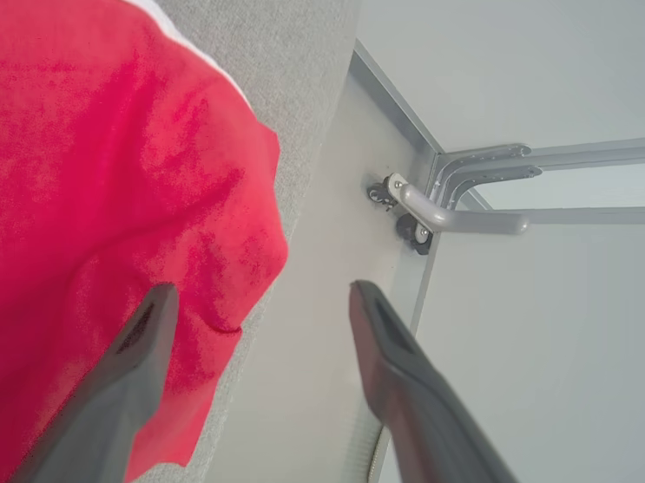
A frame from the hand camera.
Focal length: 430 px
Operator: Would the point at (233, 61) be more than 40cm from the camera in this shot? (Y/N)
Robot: N.
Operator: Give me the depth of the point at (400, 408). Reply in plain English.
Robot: In camera coordinates, the point at (400, 408) has a depth of 7.5cm.
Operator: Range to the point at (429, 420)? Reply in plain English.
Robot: The point at (429, 420) has a depth from the camera of 6.8cm.
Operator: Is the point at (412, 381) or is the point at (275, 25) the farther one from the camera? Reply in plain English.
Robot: Depth comparison of the point at (412, 381) and the point at (275, 25): the farther is the point at (275, 25).
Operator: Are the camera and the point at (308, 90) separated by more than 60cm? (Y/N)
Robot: N.
